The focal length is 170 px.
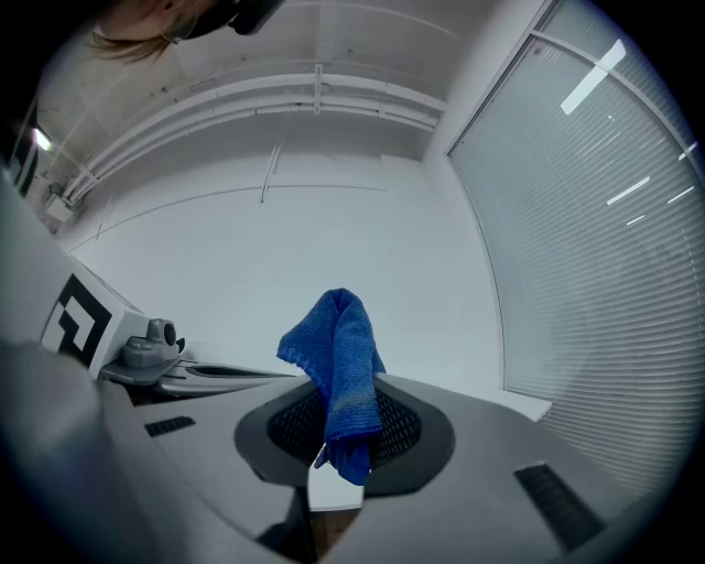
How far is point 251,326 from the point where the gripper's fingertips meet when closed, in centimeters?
88.9

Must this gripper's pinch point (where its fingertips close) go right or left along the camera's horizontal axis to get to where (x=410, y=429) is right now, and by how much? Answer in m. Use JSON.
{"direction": "right", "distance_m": 0.032}

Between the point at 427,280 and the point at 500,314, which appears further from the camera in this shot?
the point at 427,280

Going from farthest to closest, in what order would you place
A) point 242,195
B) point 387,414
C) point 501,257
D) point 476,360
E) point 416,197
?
point 416,197
point 242,195
point 476,360
point 501,257
point 387,414

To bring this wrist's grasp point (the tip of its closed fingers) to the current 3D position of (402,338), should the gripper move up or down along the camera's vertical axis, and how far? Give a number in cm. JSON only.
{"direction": "down", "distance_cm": 24.4}

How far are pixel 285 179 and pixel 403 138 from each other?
1.367 m

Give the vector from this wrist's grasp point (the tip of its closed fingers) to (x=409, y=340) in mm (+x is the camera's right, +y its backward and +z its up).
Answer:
(343, -802, -260)

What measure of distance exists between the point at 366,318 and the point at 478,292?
3.460ft

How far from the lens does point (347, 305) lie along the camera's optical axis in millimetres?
115

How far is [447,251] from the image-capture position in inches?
42.76

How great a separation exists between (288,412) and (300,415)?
0.039ft

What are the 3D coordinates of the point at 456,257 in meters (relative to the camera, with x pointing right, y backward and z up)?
(0.724, -1.024, 0.203)

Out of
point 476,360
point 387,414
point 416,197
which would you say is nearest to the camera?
point 387,414

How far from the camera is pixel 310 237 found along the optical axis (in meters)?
0.972

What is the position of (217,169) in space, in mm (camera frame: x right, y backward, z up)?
(-1127, -1008, 997)

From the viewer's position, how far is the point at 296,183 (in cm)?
105.8

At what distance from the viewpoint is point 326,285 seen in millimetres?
919

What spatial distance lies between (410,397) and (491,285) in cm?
102.1

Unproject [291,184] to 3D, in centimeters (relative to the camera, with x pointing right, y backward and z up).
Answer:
(-42.7, -105.0, 73.4)

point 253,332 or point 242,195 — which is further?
point 242,195

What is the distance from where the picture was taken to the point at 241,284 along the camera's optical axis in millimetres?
849

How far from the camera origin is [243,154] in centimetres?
107.4

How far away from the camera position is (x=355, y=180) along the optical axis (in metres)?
1.136

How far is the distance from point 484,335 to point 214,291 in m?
1.589

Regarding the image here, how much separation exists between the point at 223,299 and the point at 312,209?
0.772 metres

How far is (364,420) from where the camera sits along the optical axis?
69 mm
